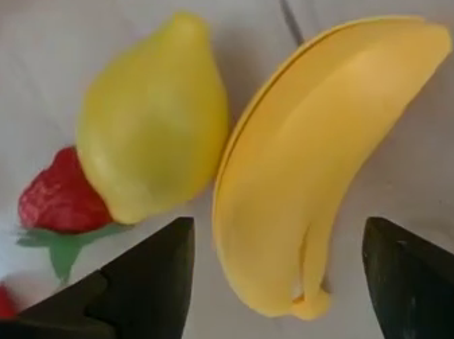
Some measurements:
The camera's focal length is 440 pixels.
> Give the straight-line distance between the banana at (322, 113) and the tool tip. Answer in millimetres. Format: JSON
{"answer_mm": 33}
